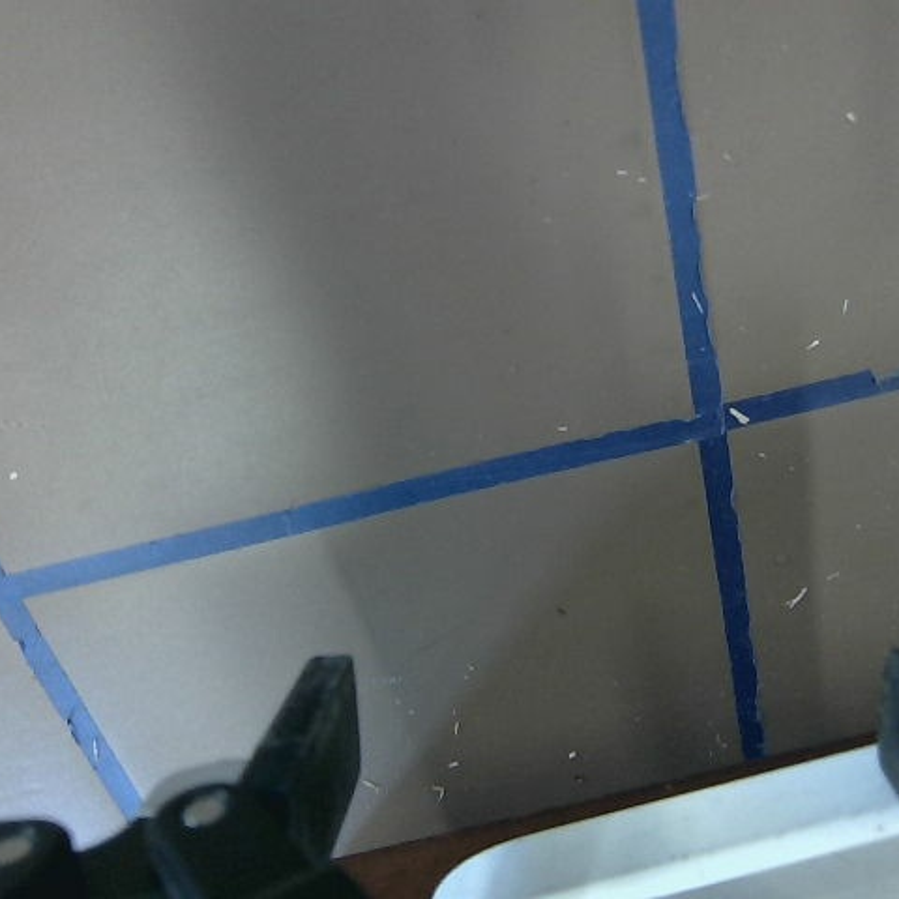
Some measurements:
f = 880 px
Quick one: depth of the handle near <785, 847>?
0.245 m
Tell me whether the handle near <785, 847> is above or below the gripper axis in the wrist view, and how far.
Down 0.090 m
Give the lateral move that would center the gripper on the handle near <785, 847>.
Right 0.052 m
